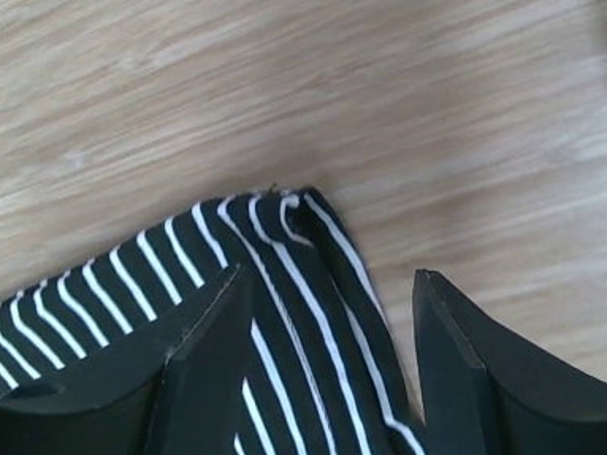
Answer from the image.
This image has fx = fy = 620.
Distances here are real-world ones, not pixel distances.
Checking: how far is the spot at pixel (241, 210) from the spot at pixel (487, 34)? Answer: 0.076 m
Camera-wise, the spot at pixel (408, 281) or the spot at pixel (506, 443), which is closer? Answer: the spot at pixel (506, 443)
Answer this for the image: the spot at pixel (267, 221) closer to the camera than the spot at pixel (487, 34)? Answer: no
camera to the spot at pixel (241, 210) distance pls Answer: 0.167 m
Let me know the depth of the spot at pixel (268, 282). Answer: 0.171 m
I'm checking: the spot at pixel (309, 430) further than 0.074 m from the camera? Answer: yes
